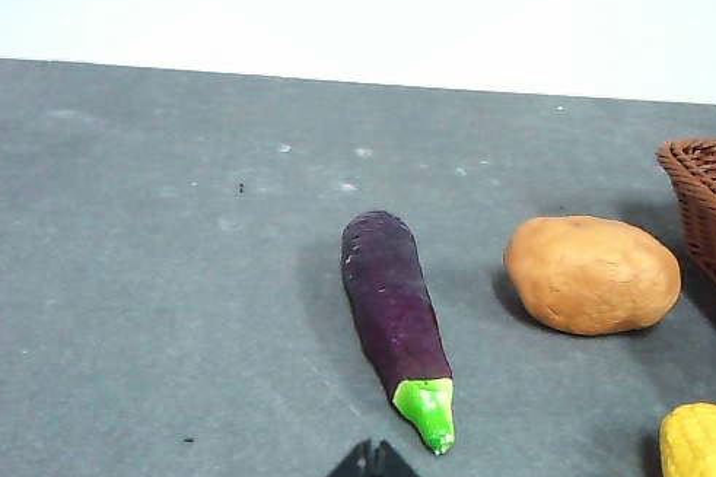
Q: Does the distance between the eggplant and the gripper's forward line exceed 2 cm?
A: Yes
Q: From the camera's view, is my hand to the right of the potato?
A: No
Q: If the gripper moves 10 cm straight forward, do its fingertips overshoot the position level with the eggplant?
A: No
